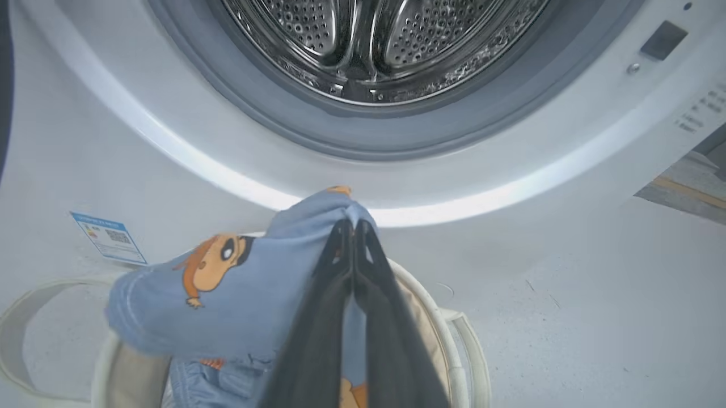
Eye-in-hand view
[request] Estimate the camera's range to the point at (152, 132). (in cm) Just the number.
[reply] 24.4
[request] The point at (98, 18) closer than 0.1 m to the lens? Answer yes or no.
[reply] no
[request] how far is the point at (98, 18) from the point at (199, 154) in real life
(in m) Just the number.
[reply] 0.127
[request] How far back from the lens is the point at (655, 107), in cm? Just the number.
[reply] 20.7
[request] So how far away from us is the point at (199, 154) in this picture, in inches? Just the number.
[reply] 10.7
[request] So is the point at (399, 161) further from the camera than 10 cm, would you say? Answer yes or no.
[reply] yes
